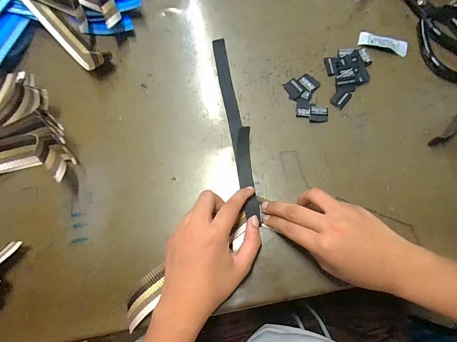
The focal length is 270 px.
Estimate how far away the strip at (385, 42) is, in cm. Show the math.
Edges: (358, 37), (407, 50)
Physical span: about 6.6 cm
Apparent span = sqrt((407 - 358)^2 + (50 - 37)^2) = 51 px
Distance from the camera = focal length * physical span / apparent span = 270 * 6.6 / 51 = 34.9 cm
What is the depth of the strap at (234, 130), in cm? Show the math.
Edges: (221, 38), (255, 215)
Physical span: about 21.5 cm
Apparent span = sqrt((255 - 221)^2 + (215 - 38)^2) = 180 px
Distance from the camera = focal length * physical span / apparent span = 270 * 21.5 / 180 = 32.2 cm
